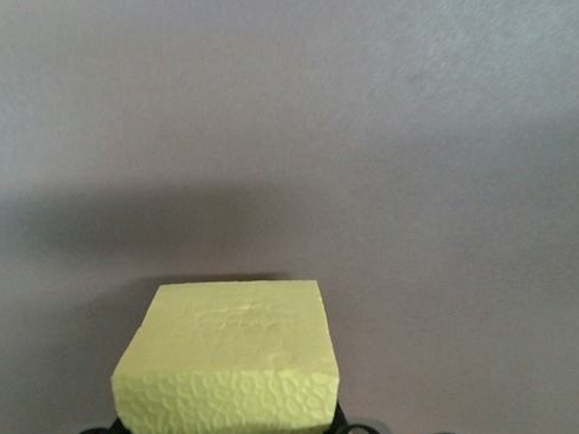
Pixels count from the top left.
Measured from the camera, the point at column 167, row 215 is 0.201 meters away.
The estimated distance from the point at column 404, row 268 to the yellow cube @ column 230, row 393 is 0.117 meters.
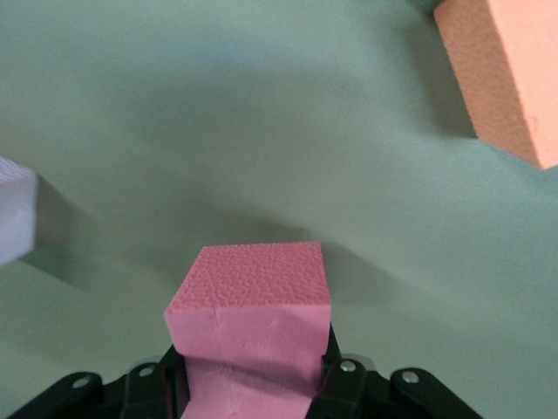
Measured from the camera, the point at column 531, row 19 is 0.088 meters away.
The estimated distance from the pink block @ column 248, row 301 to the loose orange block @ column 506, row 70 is 0.107 meters.
